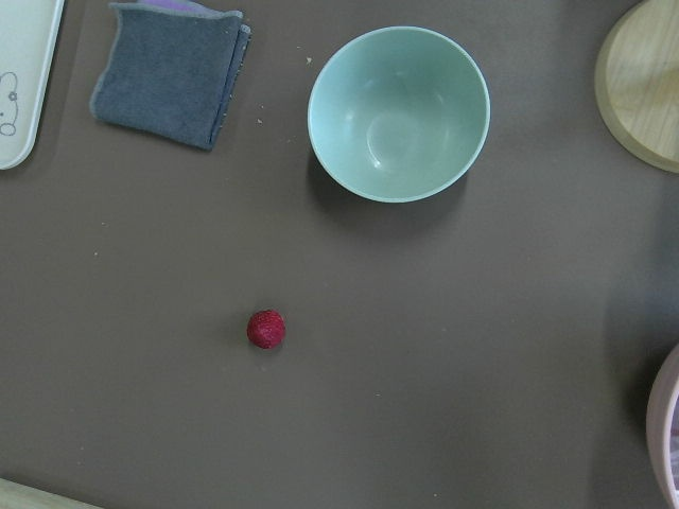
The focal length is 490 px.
point x=611, y=164 to point x=69, y=144 dist (cm) = 48.3
lens-to-point x=218, y=490 distance (cm) = 41.8
point x=213, y=111 distance from point x=602, y=204 (cm) = 33.4
